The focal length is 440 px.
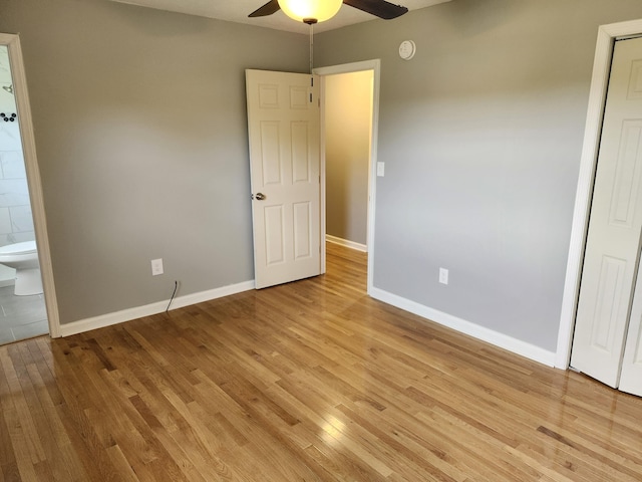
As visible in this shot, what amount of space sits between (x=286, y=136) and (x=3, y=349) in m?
2.72

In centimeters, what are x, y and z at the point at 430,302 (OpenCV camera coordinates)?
(88, 49, 348)

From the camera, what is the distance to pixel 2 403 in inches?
94.7

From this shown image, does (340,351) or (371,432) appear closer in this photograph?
(371,432)

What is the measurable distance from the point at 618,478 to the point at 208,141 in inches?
133

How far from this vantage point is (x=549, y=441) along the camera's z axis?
6.90 ft

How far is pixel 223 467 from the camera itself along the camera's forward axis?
6.40 ft

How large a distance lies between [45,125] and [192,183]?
1.08 m

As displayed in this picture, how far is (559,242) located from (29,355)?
349 centimetres

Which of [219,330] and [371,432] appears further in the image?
[219,330]

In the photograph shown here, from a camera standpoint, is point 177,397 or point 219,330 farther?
point 219,330

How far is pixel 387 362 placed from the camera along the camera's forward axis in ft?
9.36

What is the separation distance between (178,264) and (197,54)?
1.70 metres

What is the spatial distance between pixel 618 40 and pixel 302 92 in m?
2.47

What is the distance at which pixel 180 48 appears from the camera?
132 inches

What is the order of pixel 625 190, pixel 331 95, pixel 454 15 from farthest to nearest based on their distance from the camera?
pixel 331 95, pixel 454 15, pixel 625 190

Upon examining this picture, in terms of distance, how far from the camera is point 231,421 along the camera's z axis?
7.41 ft

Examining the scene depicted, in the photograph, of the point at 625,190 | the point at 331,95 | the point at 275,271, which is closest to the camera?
the point at 625,190

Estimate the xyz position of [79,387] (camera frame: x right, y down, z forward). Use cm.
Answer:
(-142, 86, 256)

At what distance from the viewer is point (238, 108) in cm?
375

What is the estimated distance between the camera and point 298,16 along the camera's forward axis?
173cm

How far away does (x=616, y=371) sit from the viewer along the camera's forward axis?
249 cm

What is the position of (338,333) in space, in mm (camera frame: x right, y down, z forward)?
(131, 691, 3248)
